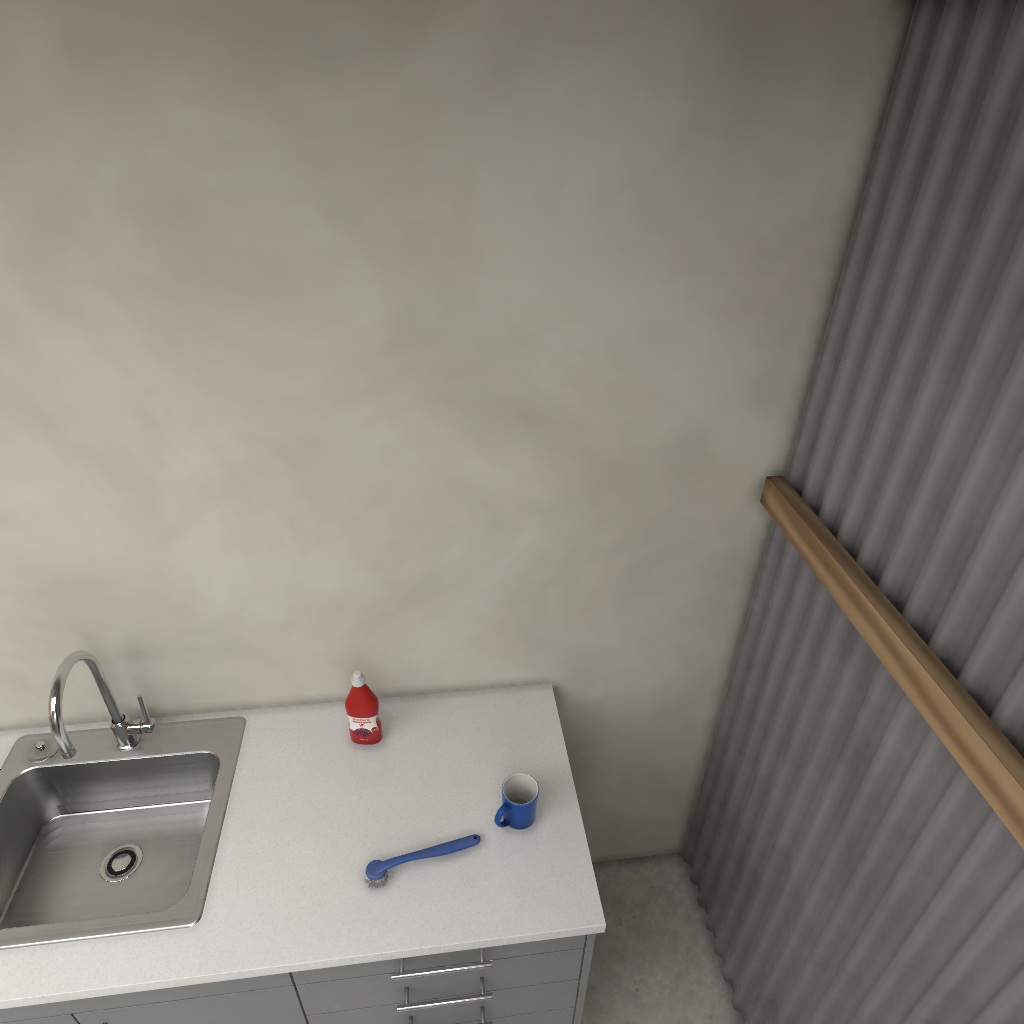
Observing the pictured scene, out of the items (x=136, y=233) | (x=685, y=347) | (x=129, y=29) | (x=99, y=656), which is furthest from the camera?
(x=99, y=656)

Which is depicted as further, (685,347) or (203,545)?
(203,545)

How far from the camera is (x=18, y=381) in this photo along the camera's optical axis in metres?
1.256

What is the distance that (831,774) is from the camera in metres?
1.459

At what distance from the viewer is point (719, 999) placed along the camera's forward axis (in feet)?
6.799

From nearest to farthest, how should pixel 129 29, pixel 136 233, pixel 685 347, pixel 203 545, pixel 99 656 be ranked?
pixel 129 29
pixel 136 233
pixel 685 347
pixel 203 545
pixel 99 656

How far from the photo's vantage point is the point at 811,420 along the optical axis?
4.822 feet

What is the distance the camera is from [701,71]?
1.119 metres

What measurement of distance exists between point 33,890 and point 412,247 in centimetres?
162.4

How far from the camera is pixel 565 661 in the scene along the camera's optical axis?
6.029 ft

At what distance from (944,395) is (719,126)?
0.570 metres

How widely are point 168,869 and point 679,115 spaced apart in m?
1.875

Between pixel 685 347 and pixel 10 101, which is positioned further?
pixel 685 347

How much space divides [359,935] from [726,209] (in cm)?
150.8

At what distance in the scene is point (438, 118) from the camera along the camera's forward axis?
1110mm

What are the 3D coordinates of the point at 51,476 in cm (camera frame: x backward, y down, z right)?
(-136.6, -6.9, -89.5)

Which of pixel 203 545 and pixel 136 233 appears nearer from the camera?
pixel 136 233

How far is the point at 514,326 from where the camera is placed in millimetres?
1315

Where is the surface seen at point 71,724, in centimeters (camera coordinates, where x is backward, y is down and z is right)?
(-174.2, 52.6, -109.1)

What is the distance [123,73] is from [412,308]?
1.749 feet

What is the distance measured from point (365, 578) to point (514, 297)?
0.715 meters

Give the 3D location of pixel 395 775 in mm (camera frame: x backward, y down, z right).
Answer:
(-1638, 614, -271)

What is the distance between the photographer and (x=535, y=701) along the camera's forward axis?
1.827 m
